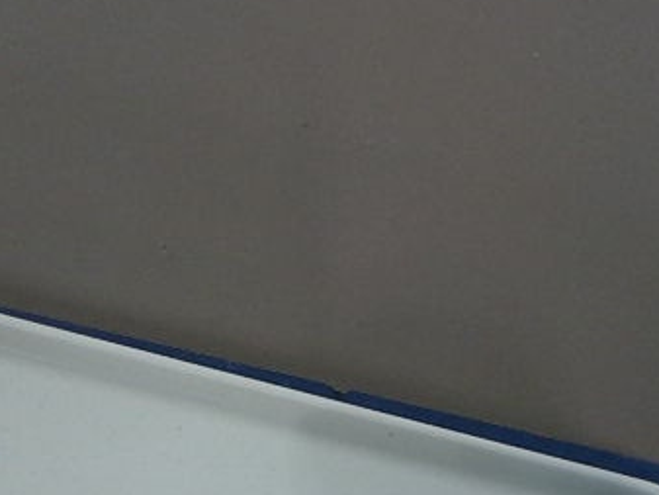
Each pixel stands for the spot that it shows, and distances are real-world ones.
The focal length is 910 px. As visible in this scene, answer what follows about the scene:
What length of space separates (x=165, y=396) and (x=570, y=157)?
5.65 inches

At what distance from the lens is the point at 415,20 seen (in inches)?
11.47

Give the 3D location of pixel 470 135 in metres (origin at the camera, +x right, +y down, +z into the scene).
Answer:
(0.044, -0.035, 0.284)

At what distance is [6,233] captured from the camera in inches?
11.16

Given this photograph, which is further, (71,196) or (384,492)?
(71,196)

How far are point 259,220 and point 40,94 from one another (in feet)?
0.26

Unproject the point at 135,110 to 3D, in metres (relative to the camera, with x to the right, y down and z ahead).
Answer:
(-0.061, -0.043, 0.289)

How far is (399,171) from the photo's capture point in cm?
28.3

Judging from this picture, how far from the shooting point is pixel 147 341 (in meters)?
0.28

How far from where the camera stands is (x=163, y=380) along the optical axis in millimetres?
272

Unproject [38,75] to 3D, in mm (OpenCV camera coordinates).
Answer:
(-92, -55, 292)

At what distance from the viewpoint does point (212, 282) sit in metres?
0.28

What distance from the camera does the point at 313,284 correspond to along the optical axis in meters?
0.28

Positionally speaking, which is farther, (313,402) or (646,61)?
(646,61)

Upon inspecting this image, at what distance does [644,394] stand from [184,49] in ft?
0.58

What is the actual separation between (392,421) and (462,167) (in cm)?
8.1

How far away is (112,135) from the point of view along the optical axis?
288 millimetres

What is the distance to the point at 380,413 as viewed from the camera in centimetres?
26.4

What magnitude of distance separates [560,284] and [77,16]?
175 millimetres

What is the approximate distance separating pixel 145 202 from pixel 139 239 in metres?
0.01
